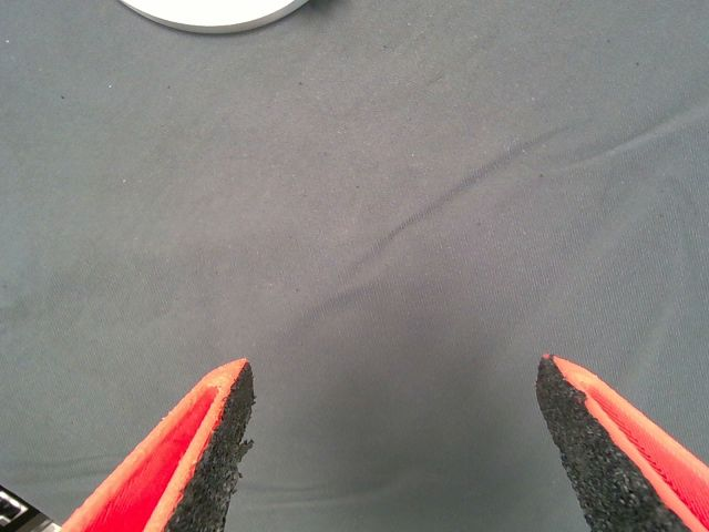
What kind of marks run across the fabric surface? Soft creases and wrinkles
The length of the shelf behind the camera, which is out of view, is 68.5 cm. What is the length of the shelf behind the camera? 68.5 cm
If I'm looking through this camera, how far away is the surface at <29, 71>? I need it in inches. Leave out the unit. 7.3
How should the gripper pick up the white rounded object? Grip it gently by opposite edges
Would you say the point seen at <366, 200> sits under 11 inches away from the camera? yes
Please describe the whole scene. The view looks down on a grey fabric surface with a few wrinkles and specks. Two orange-red gripper fingers with rough black pads come in from the lower corners, with nothing held between them. Part of a white, rounded object shows at the top edge.
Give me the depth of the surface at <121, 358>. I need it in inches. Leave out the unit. 7.9
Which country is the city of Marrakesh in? Morocco
